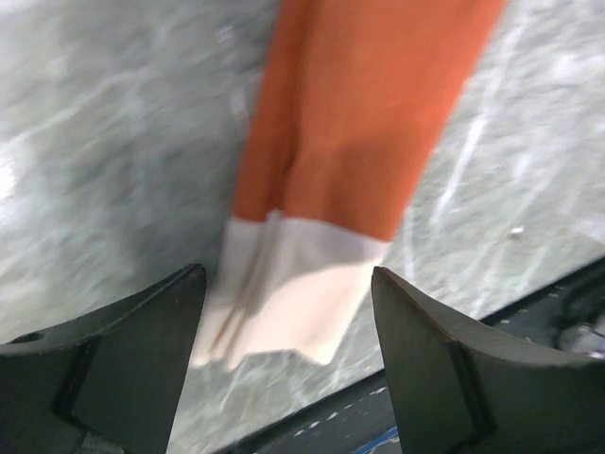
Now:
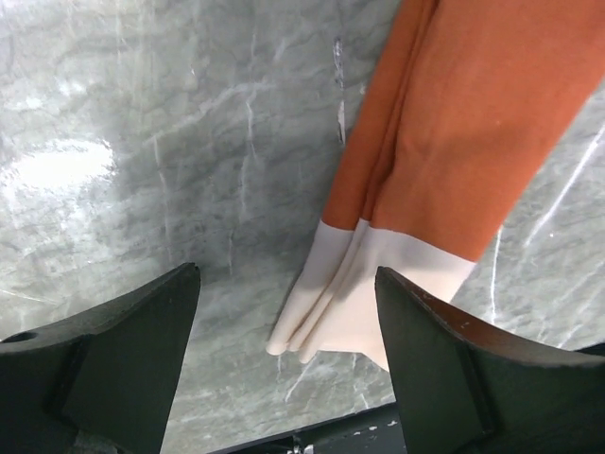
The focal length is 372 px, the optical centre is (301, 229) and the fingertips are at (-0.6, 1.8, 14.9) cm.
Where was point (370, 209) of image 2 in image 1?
[278, 199]
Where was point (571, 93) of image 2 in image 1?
[451, 76]
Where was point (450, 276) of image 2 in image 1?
[367, 259]
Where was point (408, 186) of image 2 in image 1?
[314, 173]
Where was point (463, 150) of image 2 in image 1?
[362, 137]
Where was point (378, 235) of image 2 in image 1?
[291, 224]
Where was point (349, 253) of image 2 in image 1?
[264, 246]
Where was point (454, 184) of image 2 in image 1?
[358, 169]
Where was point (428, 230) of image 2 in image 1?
[340, 215]
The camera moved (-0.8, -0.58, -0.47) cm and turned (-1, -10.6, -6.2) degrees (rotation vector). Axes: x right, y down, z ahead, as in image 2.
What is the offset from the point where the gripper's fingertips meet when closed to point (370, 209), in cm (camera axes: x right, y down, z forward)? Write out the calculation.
In image 1: (278, 199)
Lens distortion: small
With the camera's turn undone = (278, 199) rotated by (1, 10.6, 6.2) degrees = (351, 194)
Shift in x = 351 - 370 = -19 px
Pixels from centre = 351 - 301 = 50 px
Depth = (focal length × move right - pixels from centre × move ahead) / shift = (372 × (-0.8) - 50 × (-0.47)) / (-19) = (-297.6 - (-23.5)) / (-19) = -274.1 / (-19) = 14.4 cm
Right of the camera = (x - centre x) × depth / focal length = (370 - 301) × 14.4 / 372 = 2.7 cm
Down from the camera = (y - centre y) × depth / focal length = (209 - 229) × 14.4 / 372 = -0.8 cm
Offset = (right, down, depth) - fingertips = (2.7, -0.8, 14.4) - (-0.6, 1.8, 14.9) = (3.3, -2.6, -0.5) cm
Between the fingers? no
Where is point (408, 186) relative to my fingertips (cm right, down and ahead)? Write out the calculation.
In image 1: (314, 173)
Lens distortion: small
With the camera's turn undone = (314, 173) rotated by (1, 10.6, 6.2) degrees = (391, 170)
Shift in x = 391 - 408 = -17 px
Pixels from centre = 391 - 301 = 90 px
Depth = (focal length × move right - pixels from centre × move ahead) / shift = (372 × (-0.8) - 90 × (-0.47)) / (-17) = (-297.6 - (-42.3)) / (-17) = -255.3 / (-17) = 15.0 cm
Right of the camera = (x - centre x) × depth / focal length = (408 - 301) × 15.0 / 372 = 4.3 cm
Down from the camera = (y - centre y) × depth / focal length = (186 - 229) × 15.0 / 372 = -1.7 cm
Offset = (right, down, depth) - fingertips = (4.3, -1.7, 15.0) - (-0.6, 1.8, 14.9) = (4.9, -3.5, 0.1) cm
Between the fingers? no
